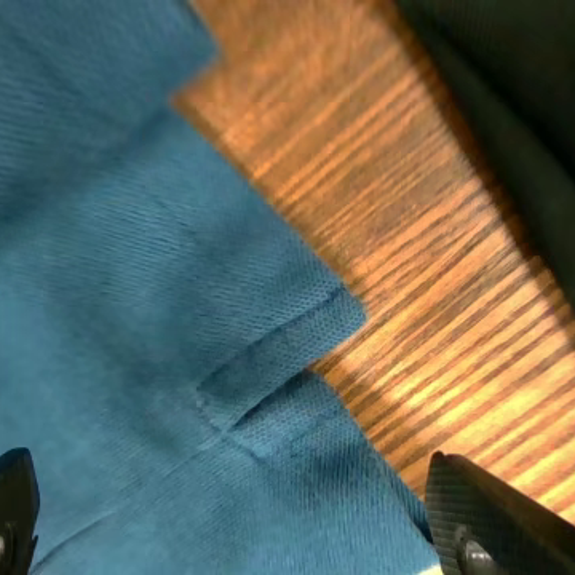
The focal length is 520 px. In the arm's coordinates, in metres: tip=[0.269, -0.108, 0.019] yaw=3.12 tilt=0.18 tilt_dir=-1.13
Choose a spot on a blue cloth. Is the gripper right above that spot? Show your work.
Blue cloth: at (29, 281)
Where the gripper would land: (252, 399)
Error right in the picture ≈ -0.054 m
Error up in the picture ≈ 0.027 m
Picture right, in the arm's axes = (cos(yaw), sin(yaw)) = (cos(3.12), sin(3.12)) = (-1.000, 0.022)
Picture up, in the arm's axes = (-sin(yaw), cos(yaw)) = (-0.022, -1.000)
Move = error right × picture right + error up × picture up = -0.054 × (-1.000, 0.022) + 0.027 × (-0.022, -1.000) = (0.053, -0.028) m
New position = tip + move = (0.269, -0.108) + (0.053, -0.028) = (0.322, -0.136) m
Distance to move = √(0.053² + (-0.028)²) = 0.060 m
Lined up (within 0.02 m)? 0.060 ≥ 0.02, so no
